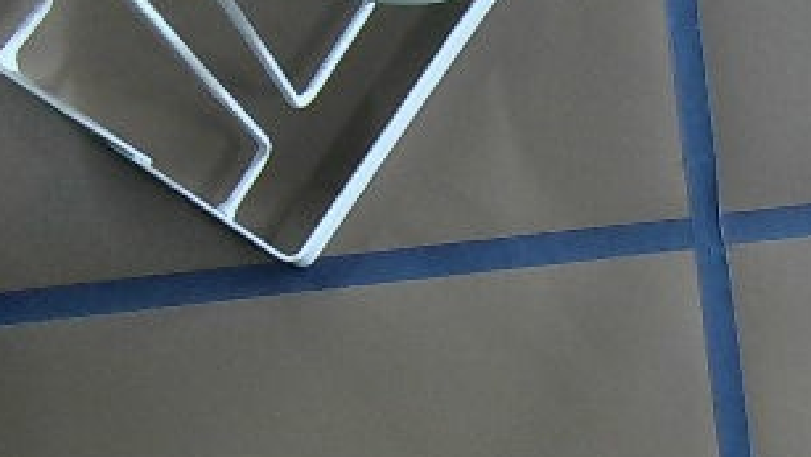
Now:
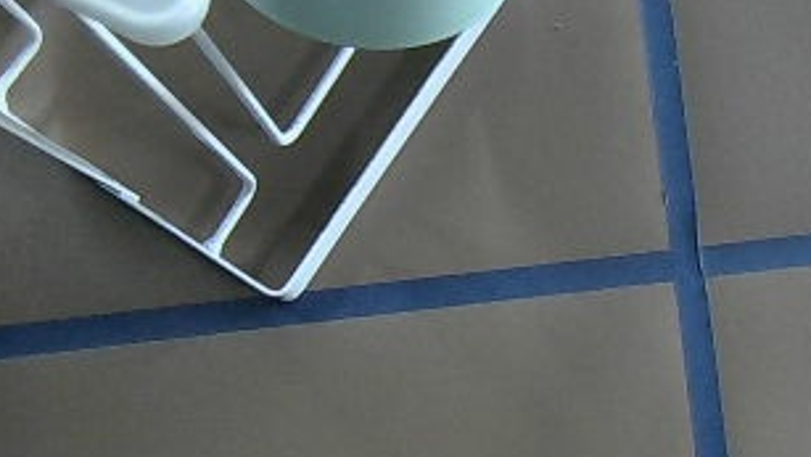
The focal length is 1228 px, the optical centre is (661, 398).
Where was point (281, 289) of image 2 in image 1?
[295, 254]
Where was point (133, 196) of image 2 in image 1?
[145, 159]
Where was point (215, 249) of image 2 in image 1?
[229, 213]
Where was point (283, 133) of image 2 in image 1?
[300, 94]
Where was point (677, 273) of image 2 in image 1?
[697, 241]
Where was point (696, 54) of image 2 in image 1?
[717, 17]
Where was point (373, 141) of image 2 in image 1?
[389, 104]
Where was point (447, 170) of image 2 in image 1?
[464, 134]
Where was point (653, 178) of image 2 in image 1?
[674, 144]
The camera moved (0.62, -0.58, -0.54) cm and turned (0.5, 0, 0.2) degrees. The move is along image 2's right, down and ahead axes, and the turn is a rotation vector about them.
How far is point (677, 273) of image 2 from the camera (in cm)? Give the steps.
In image 1: (697, 241)
Lens distortion: small
Without the rotation = (697, 241) rotated by (-0.5, 0, -0.2) degrees = (696, 252)
Disparity in y = 252 - 273 = -21 px
Pixels from centre = 252 - 398 = -146 px
Depth = (focal length * move down - pixels from centre * move ahead) / disparity = (1228 * (-0.58) - (-146) * (-0.54)) / (-21) = (-712.24 - 78.84) / (-21) = -791.08 / (-21) = 37.7 cm
